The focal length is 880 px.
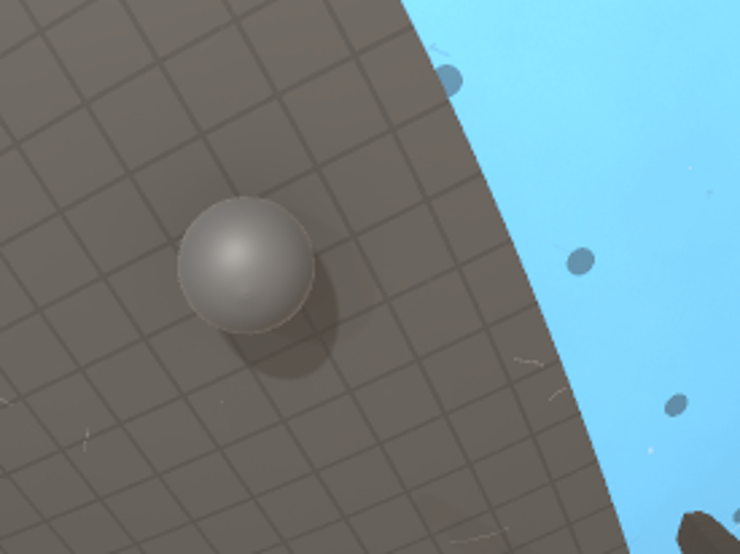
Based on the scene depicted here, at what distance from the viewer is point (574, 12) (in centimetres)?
16.5

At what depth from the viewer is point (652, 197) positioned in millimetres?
184

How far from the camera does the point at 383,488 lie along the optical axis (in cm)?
20.7

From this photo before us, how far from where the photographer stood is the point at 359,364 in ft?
0.627

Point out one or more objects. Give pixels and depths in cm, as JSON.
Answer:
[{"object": "ball", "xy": [246, 264], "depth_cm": 15.1}]

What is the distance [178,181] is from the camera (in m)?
0.168

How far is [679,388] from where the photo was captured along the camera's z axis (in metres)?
0.207
